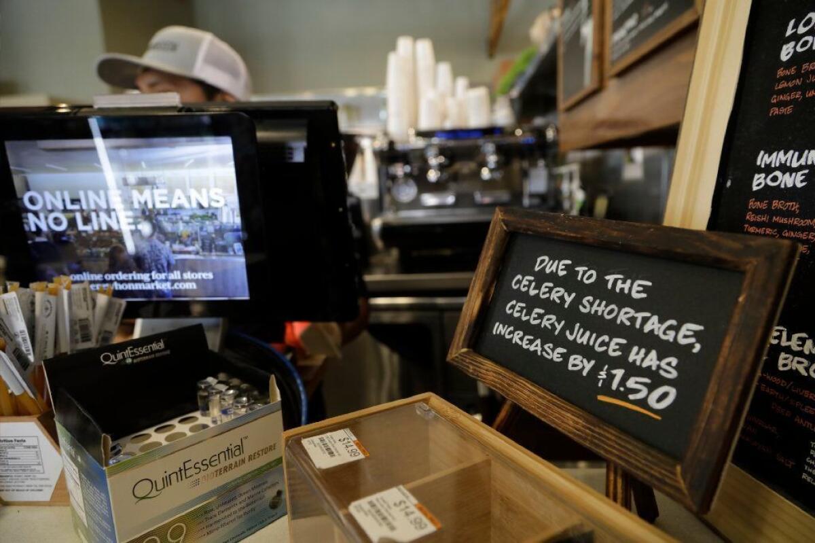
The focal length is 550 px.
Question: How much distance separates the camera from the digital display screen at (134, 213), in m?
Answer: around 0.457 m

